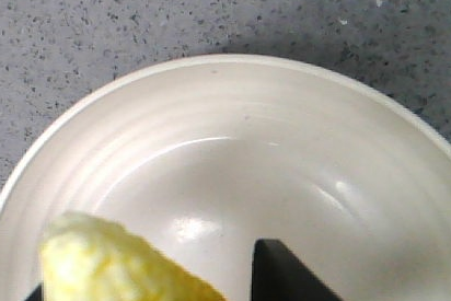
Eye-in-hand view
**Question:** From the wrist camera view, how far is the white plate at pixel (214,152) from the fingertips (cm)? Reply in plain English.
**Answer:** Distance from the fingertips to the white plate at pixel (214,152): 11.3 cm.

